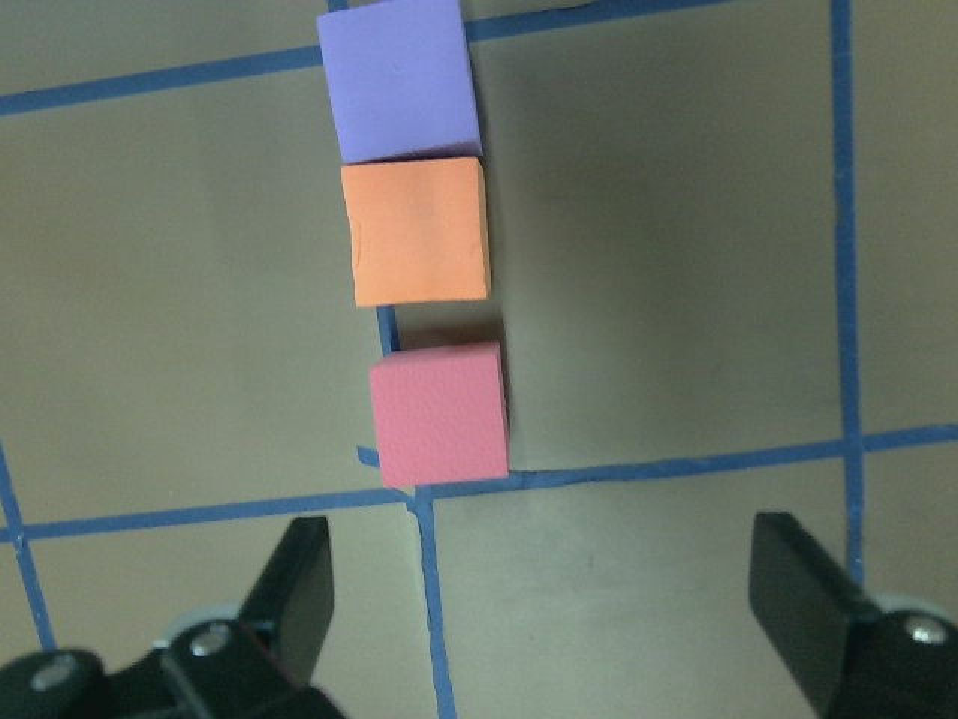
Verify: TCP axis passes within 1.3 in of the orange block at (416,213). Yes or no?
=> No
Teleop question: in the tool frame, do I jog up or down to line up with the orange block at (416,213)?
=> Up
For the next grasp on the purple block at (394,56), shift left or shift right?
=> Left
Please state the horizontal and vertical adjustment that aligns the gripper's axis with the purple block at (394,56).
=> 2.1 in left, 5.2 in up
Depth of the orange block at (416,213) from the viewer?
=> 11.8 in
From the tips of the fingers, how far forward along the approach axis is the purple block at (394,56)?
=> 6.1 in
